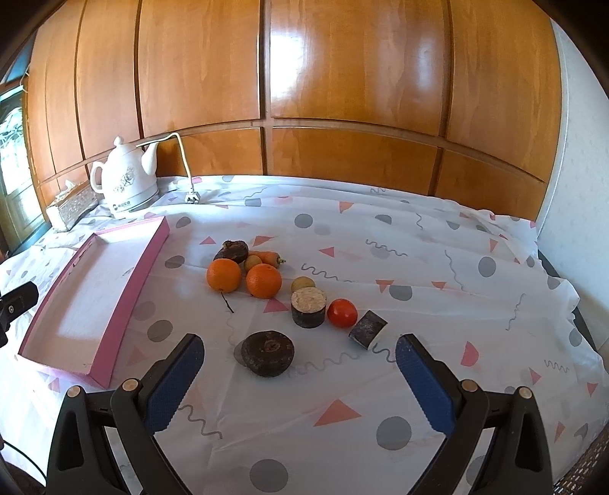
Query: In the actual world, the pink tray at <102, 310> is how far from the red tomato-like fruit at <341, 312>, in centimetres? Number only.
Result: 29
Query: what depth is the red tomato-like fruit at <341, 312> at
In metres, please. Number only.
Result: 0.22
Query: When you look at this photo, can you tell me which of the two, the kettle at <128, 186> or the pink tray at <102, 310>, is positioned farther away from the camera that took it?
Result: kettle
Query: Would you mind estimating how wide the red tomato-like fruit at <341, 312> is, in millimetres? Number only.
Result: 29
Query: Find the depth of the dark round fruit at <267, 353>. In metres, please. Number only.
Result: 0.18
